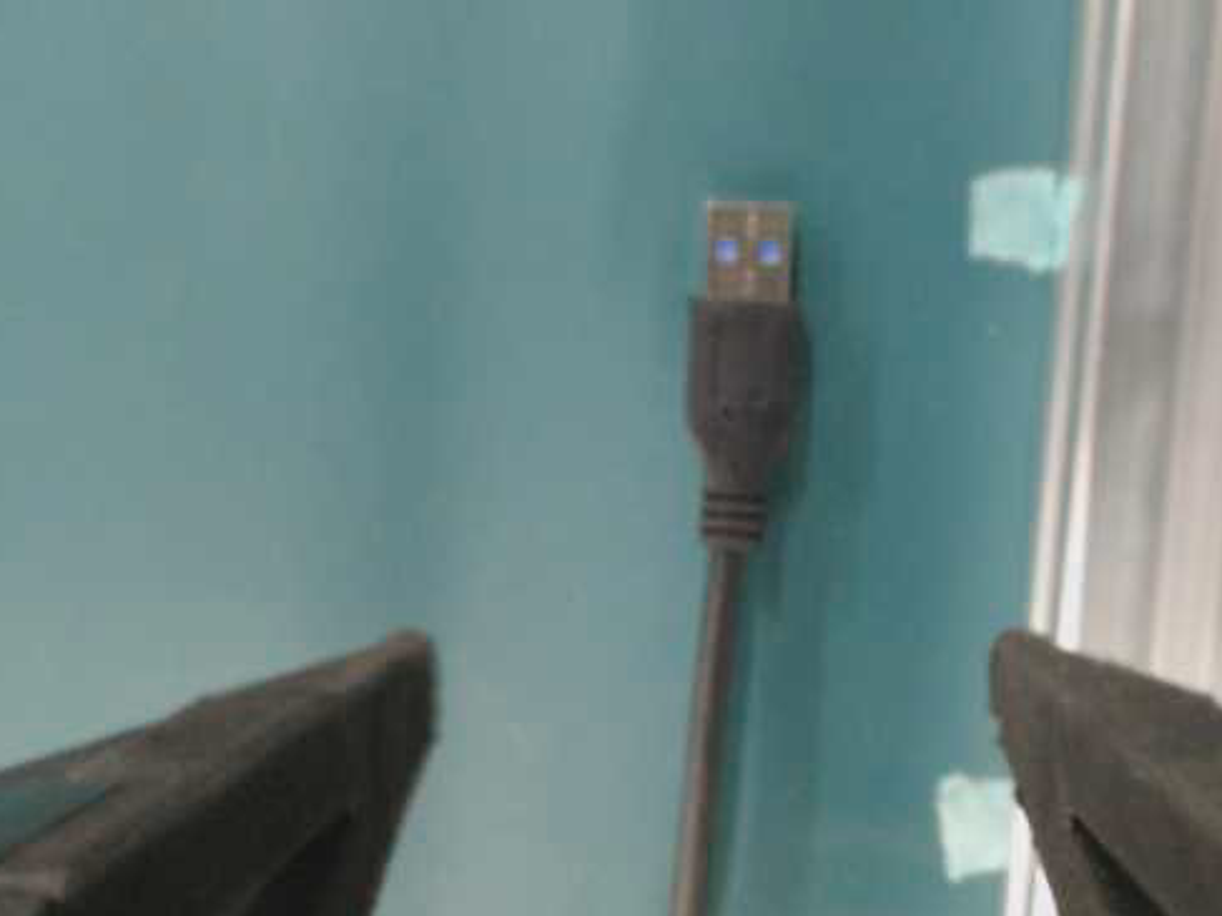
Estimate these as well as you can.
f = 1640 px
the plug at <751, 350> real width (inches) = 0.7
the plug at <751, 350> measured length (inches) = 1.9
range to the plug at <751, 350> (inches) = 9.0
